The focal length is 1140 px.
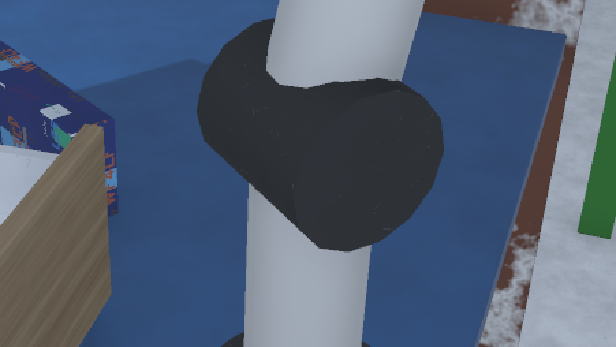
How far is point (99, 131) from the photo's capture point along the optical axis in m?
0.66

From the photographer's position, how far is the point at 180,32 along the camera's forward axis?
1.11m

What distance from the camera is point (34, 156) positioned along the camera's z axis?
26.53 inches

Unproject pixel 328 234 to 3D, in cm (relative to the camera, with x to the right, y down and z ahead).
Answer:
(0.9, 2.8, 53.4)

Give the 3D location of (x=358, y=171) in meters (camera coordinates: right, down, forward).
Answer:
(0.023, -0.001, 0.525)

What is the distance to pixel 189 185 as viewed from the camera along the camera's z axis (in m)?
0.88

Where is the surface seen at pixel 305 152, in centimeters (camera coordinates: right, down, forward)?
(-0.1, -0.9, 50.2)

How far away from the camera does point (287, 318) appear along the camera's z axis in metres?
0.58

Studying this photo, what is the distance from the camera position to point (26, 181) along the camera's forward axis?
26.89 inches

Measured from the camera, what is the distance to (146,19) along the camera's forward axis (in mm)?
1135

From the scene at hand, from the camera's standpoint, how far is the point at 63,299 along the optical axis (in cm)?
64.4

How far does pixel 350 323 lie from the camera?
596 mm

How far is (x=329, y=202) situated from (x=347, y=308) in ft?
0.28
